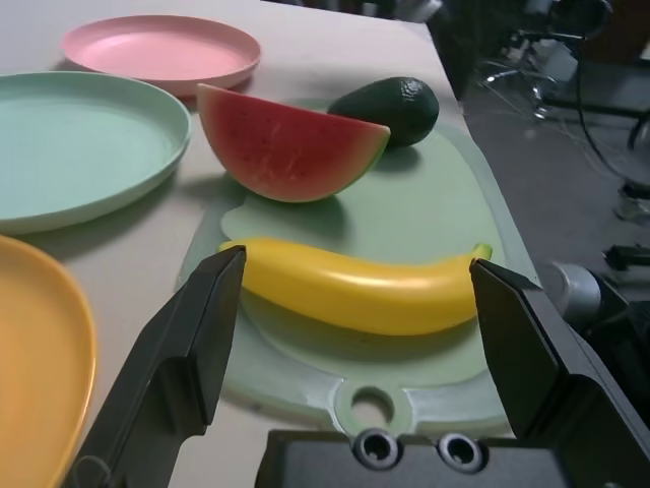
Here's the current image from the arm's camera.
Of the two, the point at <396, 257> and the banana at pixel <366, 295>, which is closest to the camera?

banana at pixel <366, 295>

Which is at a greater distance from the camera, the point at <624, 199> or the point at <88, 129>?

point at <624, 199>

Next: the point at <551, 52> or the point at <268, 166>, which is closer to the camera?

point at <268, 166>

From this vantage point, how far off is the point at <567, 36> (centimetres)?

281.4

How far would I have to move to get from the banana at pixel <366, 295> to the point at <396, 257> in a straight line (centimetres)?

7.4

Work out how far the point at <121, 33> is from the camera's viewpoint. (in centimetres)

44.9

Please estimate how far the point at <624, 199> lies from the point at <567, 36>. (in centimetres)

155.8

